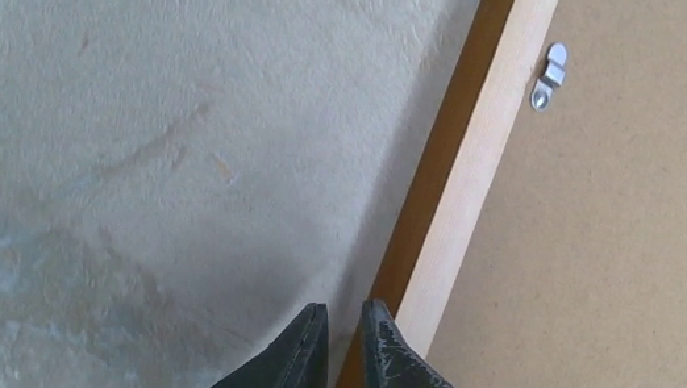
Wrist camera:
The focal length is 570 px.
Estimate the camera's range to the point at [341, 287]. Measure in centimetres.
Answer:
17.1 centimetres
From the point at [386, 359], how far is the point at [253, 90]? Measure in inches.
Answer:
3.5 inches
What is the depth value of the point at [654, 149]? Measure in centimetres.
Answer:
20.7 centimetres
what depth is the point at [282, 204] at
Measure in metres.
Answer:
0.162 metres
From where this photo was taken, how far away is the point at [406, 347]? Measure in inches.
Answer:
4.2 inches
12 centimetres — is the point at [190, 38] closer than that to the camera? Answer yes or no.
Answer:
no
